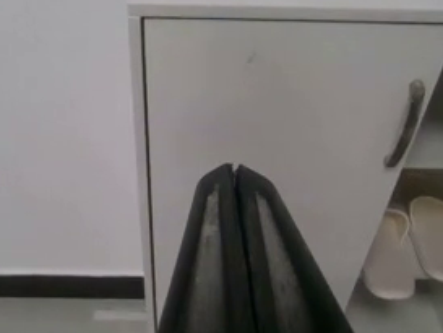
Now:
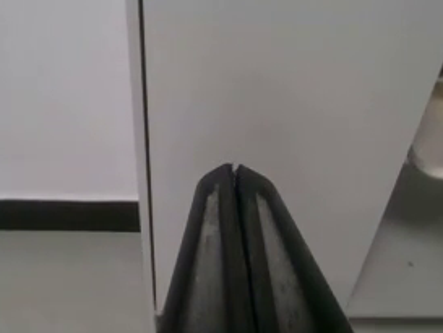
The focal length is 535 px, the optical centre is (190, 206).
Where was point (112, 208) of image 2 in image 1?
[120, 281]
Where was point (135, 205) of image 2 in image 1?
[140, 279]
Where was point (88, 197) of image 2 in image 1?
[101, 272]
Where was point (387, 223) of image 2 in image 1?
[352, 302]
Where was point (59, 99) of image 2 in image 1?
[78, 203]
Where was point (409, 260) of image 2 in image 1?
out of view
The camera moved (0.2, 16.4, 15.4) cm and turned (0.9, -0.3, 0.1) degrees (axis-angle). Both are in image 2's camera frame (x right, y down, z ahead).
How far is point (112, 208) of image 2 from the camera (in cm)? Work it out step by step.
Match in image 1: (120, 281)
Lens distortion: small
Without the rotation = (120, 281) rotated by (-0.9, 0.3, -0.1) degrees = (123, 290)
Shift in y = 290 − 208 = 82 px
Pixels from centre = 290 − 206 = 84 px
Depth = (focal length × move down − pixels from centre × move ahead) / shift = (535 × 16.4 − 84 × 15.4) / 82 = (8774 − 1293.6) / 82 = 7480.4 / 82 = 91.2 cm
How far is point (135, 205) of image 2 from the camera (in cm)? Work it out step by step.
Match in image 1: (140, 279)
Lens distortion: small
Without the rotation = (140, 279) rotated by (-0.9, 0.3, -0.1) degrees = (143, 288)
Shift in y = 288 − 205 = 83 px
Pixels from centre = 288 − 206 = 82 px
Depth = (focal length × move down − pixels from centre × move ahead) / shift = (535 × 16.4 − 82 × 15.4) / 83 = (8774 − 1262.8) / 83 = 7511.2 / 83 = 90.5 cm
